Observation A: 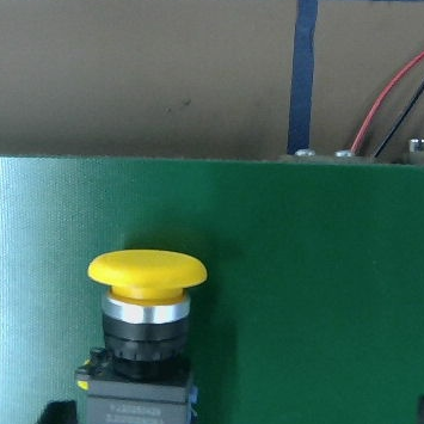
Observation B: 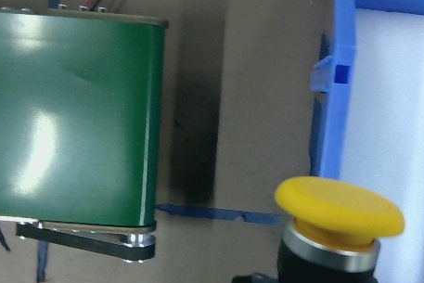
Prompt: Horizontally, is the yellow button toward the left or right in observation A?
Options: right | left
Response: left

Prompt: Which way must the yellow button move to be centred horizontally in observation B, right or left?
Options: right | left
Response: left

